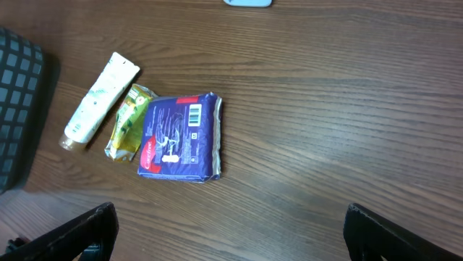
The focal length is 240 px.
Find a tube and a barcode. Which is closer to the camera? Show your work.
Tube: pixel (114, 79), depth ~ 44.9 cm
Barcode: pixel (195, 107), depth ~ 34.4 cm
Compare the depths: 34.4 < 44.9
Closer: barcode
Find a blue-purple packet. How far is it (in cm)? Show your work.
Pixel: (181, 138)
Edges: (179, 180), (180, 97)
Span in the image = sqrt((180 - 179)**2 + (180 - 97)**2) = 83 px
Actual span ~ 12.3 cm
Depth = focal length * actual span / span in the image = 240 * 12.3 / 83 = 35.6 cm
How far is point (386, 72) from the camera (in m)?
0.312
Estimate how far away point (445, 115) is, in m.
0.283
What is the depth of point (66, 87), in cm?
53.8
